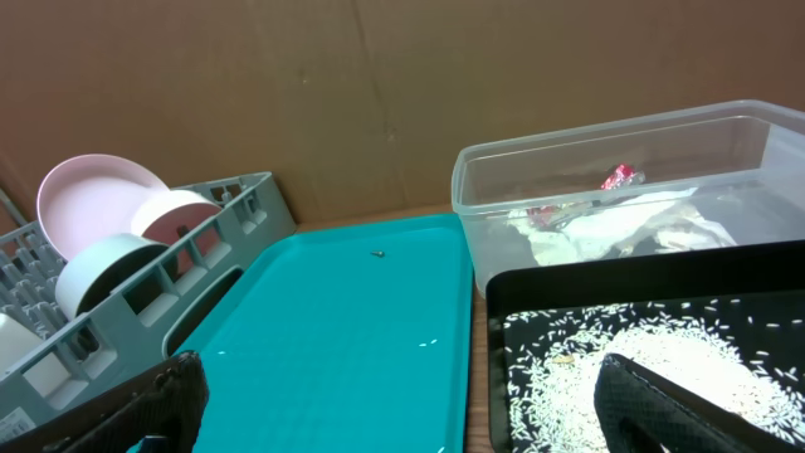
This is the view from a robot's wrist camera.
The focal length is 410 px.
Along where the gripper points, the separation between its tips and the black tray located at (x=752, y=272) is 20.7 centimetres.
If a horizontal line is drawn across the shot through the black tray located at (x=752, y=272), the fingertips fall below it.
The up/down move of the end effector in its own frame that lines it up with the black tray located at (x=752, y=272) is 9.6 centimetres down.
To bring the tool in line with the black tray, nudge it right.
